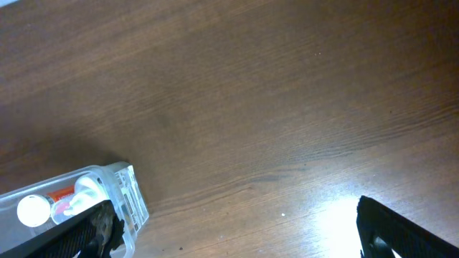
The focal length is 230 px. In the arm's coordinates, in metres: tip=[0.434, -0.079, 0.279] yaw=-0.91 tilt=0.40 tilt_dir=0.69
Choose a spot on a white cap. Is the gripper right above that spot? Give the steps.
White cap: pixel (34, 206)
Where the gripper would land: (230, 144)
Gap right in the picture: about -0.212 m
Gap up in the picture: about -0.056 m
Picture right, in the arm's axes = (cos(yaw), sin(yaw)) = (cos(-0.91), sin(-0.91)) = (0.614, -0.790)
Picture up, in the arm's axes = (-sin(yaw), cos(yaw)) = (0.790, 0.614)
Move = gap right * picture right + gap up * picture up = -0.212 * (0.614, -0.790) + (-0.056) * (0.790, 0.614) = (-0.174, 0.133) m
Goal = tip + move = (0.434, -0.079) + (-0.174, 0.133) = (0.260, 0.054) m
Distance to move = sqrt((-0.174)^2 + 0.133^2) = 0.219 m
Lined up (within 0.02 m)? 0.219 >= 0.02, so no
